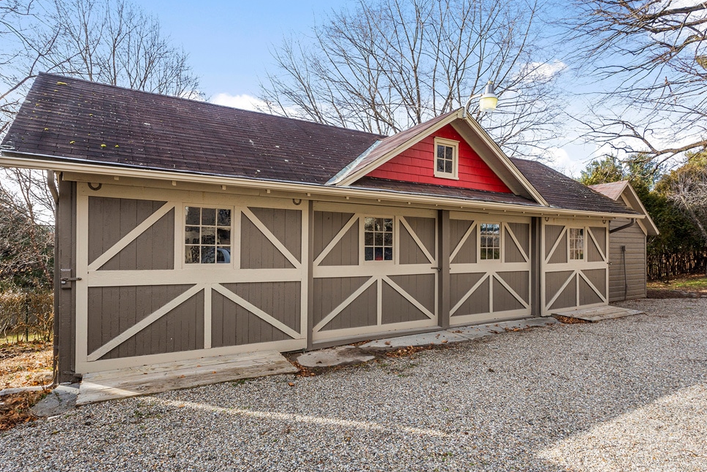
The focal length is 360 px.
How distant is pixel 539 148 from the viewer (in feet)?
55.8

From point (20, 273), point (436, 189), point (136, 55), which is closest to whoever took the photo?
point (436, 189)

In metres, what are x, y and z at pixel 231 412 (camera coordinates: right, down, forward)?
(-1.26, 1.81, 3.69)

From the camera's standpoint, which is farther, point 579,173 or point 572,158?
point 579,173

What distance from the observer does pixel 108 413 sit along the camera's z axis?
3.55 metres

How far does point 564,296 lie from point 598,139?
181 inches

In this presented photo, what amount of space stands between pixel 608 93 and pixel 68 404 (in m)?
8.21

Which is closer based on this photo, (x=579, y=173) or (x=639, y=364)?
(x=639, y=364)

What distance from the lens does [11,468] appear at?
105 inches

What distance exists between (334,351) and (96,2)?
15.7m

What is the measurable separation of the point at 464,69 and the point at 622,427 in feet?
53.8

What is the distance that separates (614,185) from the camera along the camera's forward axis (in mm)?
12811

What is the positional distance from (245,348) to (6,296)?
19.4ft

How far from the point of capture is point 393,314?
268 inches

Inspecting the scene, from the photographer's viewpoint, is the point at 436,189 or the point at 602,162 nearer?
the point at 436,189

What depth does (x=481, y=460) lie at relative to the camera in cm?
294

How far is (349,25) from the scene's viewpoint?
1700cm

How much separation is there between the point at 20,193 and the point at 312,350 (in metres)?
7.87

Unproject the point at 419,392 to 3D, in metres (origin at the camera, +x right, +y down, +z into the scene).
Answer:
(0.77, 1.85, 4.32)

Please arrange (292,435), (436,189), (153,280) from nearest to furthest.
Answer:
(292,435) < (153,280) < (436,189)

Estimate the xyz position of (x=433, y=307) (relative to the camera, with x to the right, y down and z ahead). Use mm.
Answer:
(1566, 1407, 7260)

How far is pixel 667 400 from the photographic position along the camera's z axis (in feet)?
13.9

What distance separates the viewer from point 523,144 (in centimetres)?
1702
